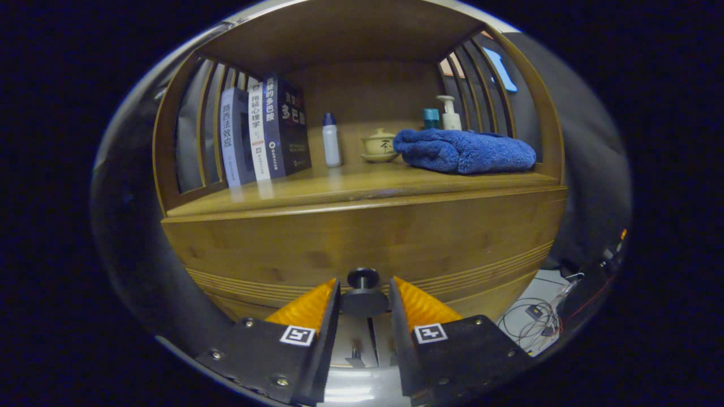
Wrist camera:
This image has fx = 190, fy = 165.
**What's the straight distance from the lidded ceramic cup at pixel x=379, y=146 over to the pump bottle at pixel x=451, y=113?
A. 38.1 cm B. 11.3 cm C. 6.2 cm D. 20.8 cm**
D

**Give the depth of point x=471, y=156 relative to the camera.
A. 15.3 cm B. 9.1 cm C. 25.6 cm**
A

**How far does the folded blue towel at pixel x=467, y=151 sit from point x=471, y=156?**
0.7 cm.

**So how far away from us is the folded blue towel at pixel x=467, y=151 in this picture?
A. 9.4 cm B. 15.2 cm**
B

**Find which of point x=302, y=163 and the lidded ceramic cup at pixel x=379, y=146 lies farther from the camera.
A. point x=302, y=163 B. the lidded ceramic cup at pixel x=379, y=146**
A

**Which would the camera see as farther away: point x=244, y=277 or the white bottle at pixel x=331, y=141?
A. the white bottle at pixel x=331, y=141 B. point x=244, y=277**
A

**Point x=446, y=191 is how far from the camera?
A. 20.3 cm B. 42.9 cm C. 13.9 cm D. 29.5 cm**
C

